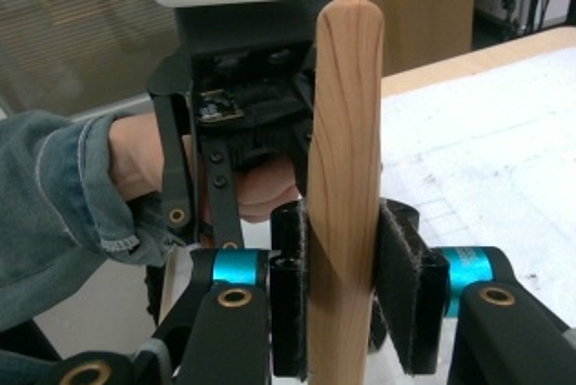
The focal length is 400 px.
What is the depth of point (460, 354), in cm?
7.2
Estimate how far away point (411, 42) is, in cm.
176.5
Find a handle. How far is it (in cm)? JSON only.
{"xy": [343, 183], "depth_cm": 8.2}
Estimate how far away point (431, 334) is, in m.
0.077
